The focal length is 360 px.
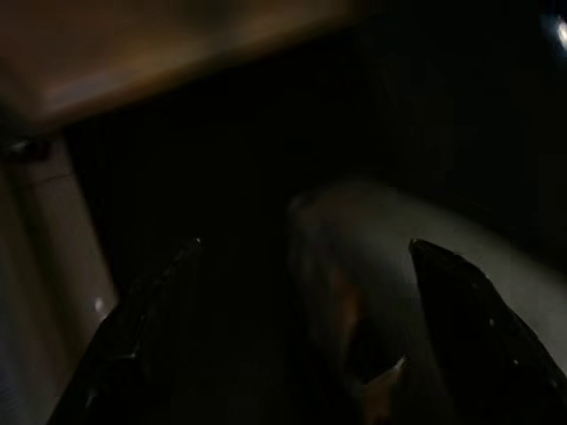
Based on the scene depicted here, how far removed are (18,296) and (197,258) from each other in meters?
0.337

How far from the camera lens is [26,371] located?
0.313 m

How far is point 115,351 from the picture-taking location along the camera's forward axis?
68 mm

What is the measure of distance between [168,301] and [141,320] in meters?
0.010

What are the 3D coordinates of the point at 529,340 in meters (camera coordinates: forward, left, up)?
(0.070, -0.047, -0.025)

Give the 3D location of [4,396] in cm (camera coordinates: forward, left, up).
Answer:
(29.0, 22.8, -14.9)

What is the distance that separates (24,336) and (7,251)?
0.084m

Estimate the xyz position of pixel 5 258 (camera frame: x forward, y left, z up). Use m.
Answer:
(0.342, 0.270, -0.046)

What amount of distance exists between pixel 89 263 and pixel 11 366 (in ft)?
0.513

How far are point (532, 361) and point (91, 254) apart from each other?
487 millimetres

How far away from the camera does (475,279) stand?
0.084 meters

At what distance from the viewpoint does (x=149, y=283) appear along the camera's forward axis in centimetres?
8.3

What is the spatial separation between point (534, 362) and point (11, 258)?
1.395ft

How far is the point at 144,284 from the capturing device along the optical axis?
0.271 ft

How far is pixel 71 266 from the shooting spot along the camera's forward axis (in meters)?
0.424

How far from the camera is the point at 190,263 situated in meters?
0.098

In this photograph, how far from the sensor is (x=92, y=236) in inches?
18.35

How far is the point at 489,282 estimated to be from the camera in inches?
3.31
